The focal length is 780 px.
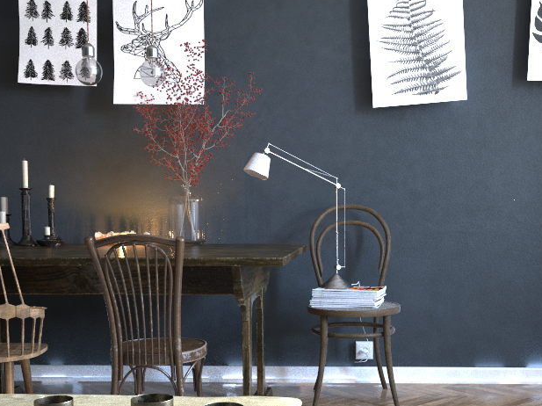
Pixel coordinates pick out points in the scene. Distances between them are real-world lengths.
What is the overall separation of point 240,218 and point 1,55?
149 centimetres

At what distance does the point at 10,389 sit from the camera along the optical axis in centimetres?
283

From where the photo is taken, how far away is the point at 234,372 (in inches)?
159

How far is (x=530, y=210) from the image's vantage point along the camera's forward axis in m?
3.88

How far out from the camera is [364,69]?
3.99 m

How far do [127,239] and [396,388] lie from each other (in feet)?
5.95

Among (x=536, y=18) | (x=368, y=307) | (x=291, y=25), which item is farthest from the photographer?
(x=291, y=25)

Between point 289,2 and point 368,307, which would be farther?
point 289,2

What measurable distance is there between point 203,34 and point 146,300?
54.5 inches

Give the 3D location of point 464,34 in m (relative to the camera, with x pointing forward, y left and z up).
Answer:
(3.93, -0.97, 0.85)

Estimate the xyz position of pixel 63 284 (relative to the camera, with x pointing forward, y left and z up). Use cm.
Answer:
(314, 81, -32)

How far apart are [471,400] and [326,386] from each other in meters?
0.75

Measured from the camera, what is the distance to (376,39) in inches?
153

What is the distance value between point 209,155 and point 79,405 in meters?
2.74

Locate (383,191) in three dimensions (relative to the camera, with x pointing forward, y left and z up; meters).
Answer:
(3.97, -0.58, 0.06)

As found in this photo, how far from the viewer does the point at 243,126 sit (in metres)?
4.07

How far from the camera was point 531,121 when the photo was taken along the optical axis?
12.7 feet

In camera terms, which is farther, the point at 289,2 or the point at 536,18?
the point at 289,2

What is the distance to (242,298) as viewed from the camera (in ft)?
9.86

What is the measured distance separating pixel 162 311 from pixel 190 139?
0.93 metres

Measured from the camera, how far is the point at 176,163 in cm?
411

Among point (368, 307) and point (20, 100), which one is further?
point (20, 100)

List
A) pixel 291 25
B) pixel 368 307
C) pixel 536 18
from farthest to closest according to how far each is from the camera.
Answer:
pixel 291 25, pixel 536 18, pixel 368 307
